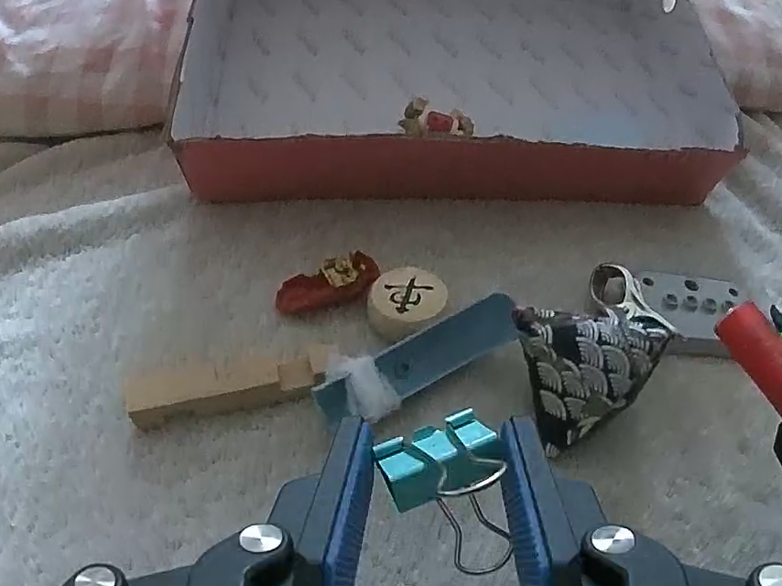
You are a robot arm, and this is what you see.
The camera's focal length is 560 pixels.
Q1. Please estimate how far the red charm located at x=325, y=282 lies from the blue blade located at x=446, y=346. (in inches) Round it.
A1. Roughly 2 inches

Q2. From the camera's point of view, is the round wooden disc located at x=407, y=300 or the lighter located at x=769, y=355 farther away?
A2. The round wooden disc

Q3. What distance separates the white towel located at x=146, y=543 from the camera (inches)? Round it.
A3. Roughly 6 inches

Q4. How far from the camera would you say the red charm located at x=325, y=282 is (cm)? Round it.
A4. Roughly 21 centimetres

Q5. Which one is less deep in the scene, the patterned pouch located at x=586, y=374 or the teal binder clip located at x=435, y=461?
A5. The teal binder clip

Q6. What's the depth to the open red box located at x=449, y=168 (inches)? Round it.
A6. Roughly 10 inches

